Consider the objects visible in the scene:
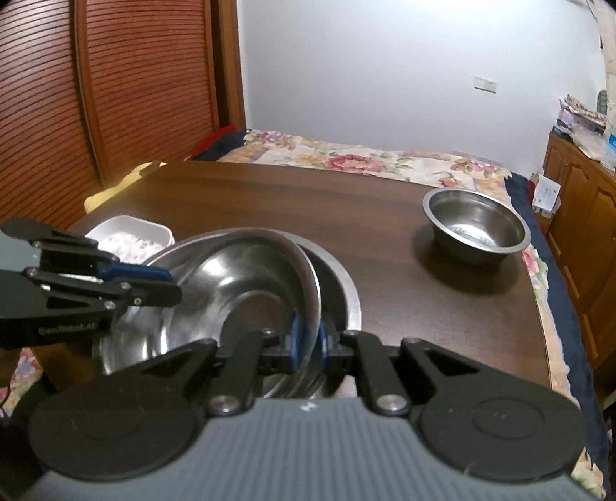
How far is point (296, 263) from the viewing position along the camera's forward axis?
0.514ft

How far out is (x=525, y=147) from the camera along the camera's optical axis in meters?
1.578

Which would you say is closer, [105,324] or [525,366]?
[105,324]

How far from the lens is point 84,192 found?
30.22 inches

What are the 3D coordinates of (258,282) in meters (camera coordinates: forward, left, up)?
(0.194, 0.035, -0.020)

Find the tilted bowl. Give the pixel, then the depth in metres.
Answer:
(230,278), 0.197 metres

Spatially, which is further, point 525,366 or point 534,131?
point 534,131

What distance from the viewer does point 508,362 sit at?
0.177 metres

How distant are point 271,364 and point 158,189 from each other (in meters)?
0.483

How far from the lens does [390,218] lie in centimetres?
34.7

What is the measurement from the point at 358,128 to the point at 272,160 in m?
1.117

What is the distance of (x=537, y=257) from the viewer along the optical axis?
67.9 centimetres

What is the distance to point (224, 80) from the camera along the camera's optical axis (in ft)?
4.027

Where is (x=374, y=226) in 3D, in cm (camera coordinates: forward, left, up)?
(33.5, -7.7, 3.3)

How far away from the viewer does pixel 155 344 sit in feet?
0.556

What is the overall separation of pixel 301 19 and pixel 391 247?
2.225 meters

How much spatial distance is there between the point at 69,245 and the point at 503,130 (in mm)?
2337

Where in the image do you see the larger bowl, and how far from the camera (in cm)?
(344, 296), 14.9 cm

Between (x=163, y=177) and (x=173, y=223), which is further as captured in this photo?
(x=163, y=177)
